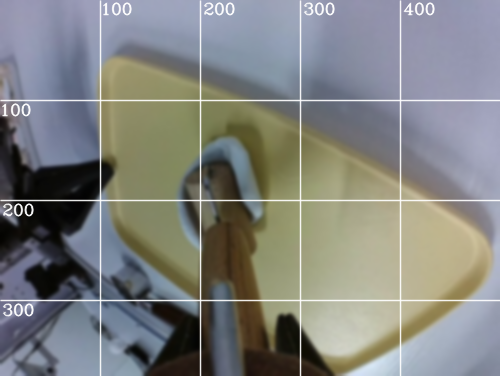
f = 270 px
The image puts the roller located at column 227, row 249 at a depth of 11 cm.
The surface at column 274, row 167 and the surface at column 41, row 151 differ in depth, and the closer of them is the surface at column 274, row 167.
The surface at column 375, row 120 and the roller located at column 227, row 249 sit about 9 cm from each other.
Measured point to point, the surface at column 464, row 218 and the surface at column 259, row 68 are 13 cm apart.
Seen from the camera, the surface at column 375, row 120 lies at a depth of 12 cm.
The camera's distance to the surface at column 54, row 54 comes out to 23 cm.
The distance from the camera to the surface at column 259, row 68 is 13 cm.
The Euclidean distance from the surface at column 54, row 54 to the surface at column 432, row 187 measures 37 cm.
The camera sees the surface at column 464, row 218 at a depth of 11 cm.
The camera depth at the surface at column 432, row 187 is 11 cm.
